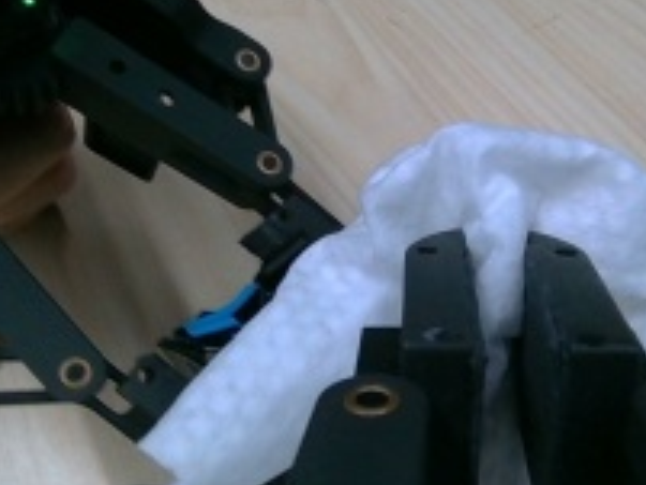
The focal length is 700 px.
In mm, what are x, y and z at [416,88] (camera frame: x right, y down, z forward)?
(33, -54, 243)

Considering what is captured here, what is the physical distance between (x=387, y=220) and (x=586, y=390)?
34mm

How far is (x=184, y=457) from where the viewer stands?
88 mm

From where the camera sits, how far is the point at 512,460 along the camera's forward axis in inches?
3.50

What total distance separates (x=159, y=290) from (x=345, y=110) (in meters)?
0.086

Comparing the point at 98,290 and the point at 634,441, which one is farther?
the point at 98,290

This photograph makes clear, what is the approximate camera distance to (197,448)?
8.8 cm

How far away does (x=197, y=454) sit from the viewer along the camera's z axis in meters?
0.088

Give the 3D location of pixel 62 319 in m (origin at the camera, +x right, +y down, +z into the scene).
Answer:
(-0.043, 0.013, 0.125)

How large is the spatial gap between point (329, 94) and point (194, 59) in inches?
3.99

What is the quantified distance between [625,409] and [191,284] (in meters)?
0.154

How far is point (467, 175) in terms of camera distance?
0.294 feet

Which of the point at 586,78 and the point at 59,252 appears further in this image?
the point at 586,78

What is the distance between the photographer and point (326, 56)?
0.845 ft

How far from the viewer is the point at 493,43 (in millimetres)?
253

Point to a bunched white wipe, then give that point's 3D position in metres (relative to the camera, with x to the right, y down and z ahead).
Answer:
(544, 197), at (0.032, -0.007, 0.099)

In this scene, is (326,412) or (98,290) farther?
(98,290)

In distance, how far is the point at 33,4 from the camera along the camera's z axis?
13.4cm
